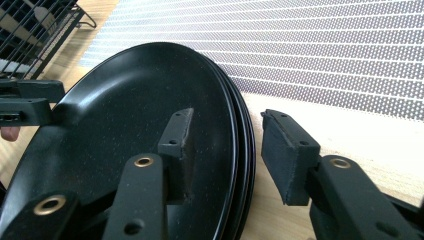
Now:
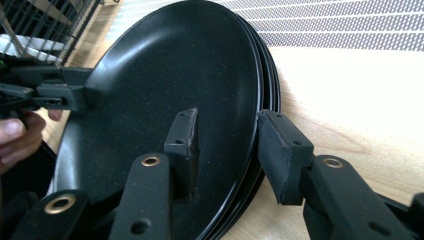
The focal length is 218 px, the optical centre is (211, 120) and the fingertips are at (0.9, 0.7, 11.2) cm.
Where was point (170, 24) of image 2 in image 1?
[145, 63]
